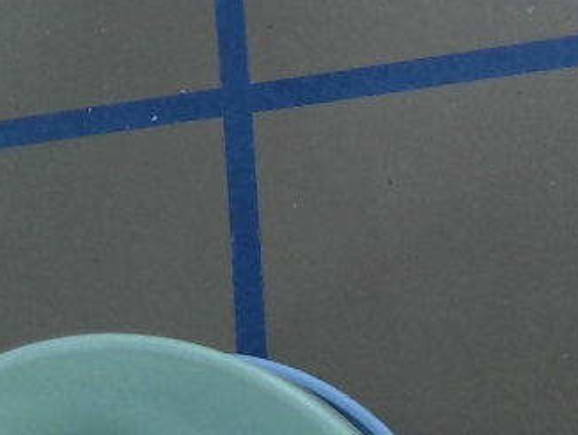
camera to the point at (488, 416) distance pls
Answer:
238 millimetres.
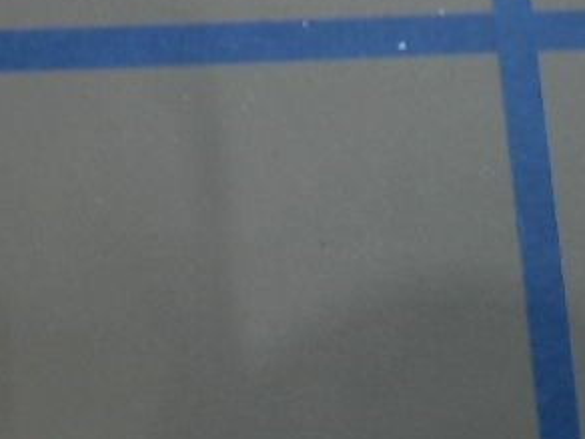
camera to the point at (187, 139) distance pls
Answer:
210 millimetres.
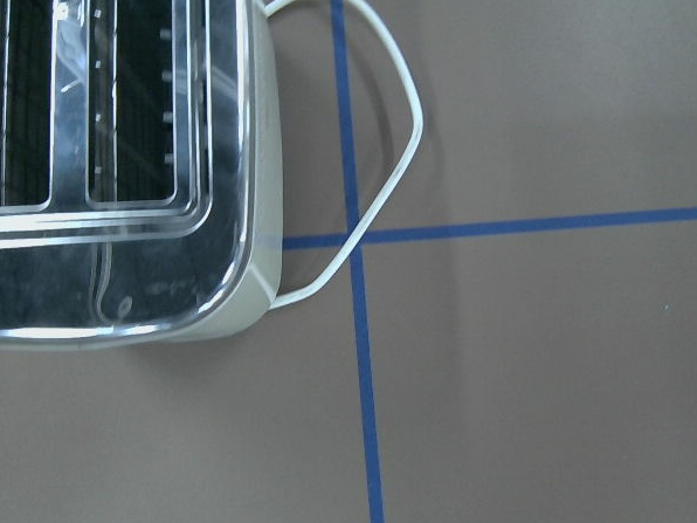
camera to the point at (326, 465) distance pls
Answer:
399 millimetres.
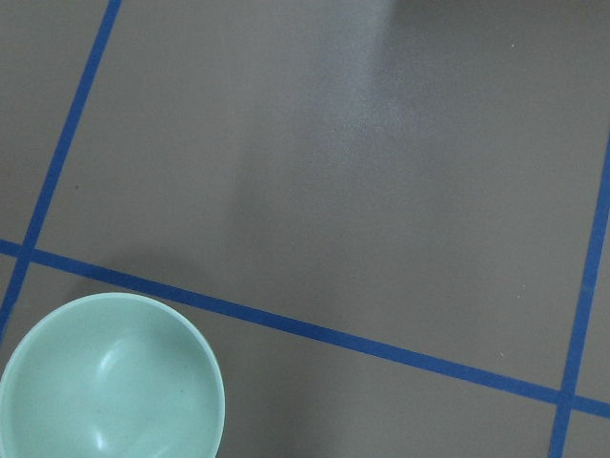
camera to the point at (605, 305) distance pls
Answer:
316 millimetres.
